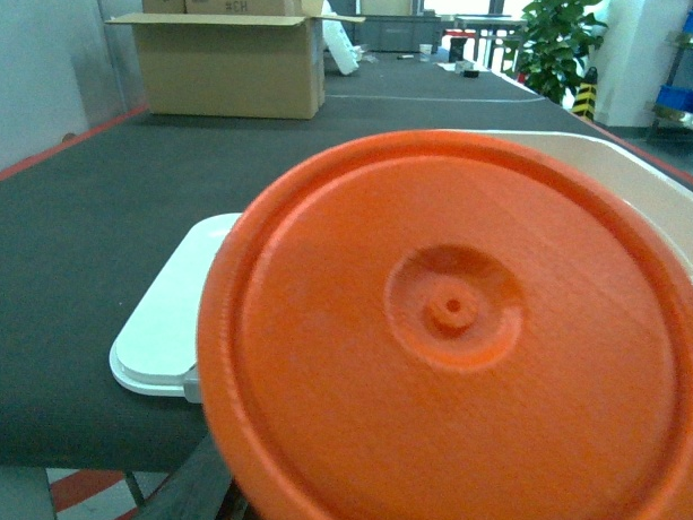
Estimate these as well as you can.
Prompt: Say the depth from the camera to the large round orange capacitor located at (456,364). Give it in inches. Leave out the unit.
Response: 2.6

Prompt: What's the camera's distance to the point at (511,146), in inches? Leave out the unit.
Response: 2.9

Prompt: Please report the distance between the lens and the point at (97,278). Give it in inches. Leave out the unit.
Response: 21.3

